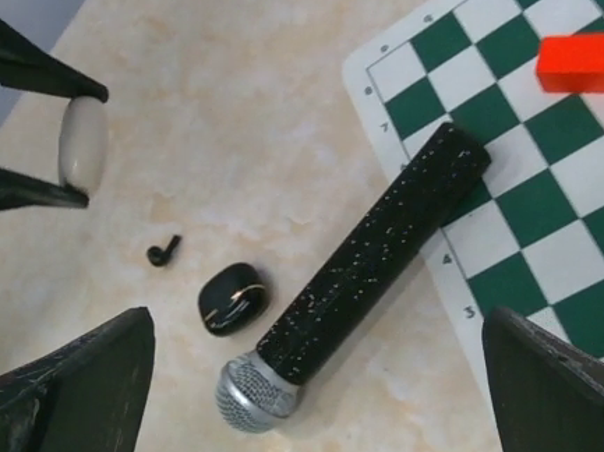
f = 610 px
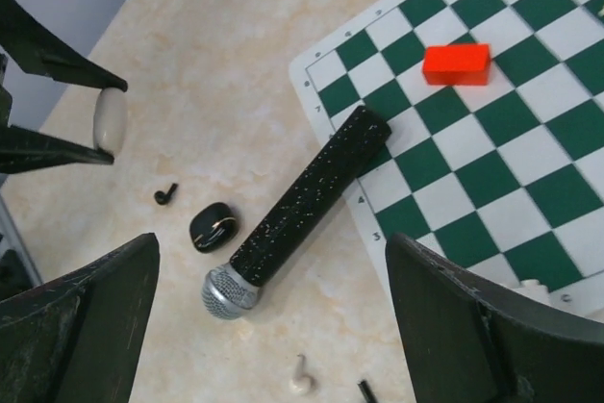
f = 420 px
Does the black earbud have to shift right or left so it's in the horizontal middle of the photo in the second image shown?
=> right
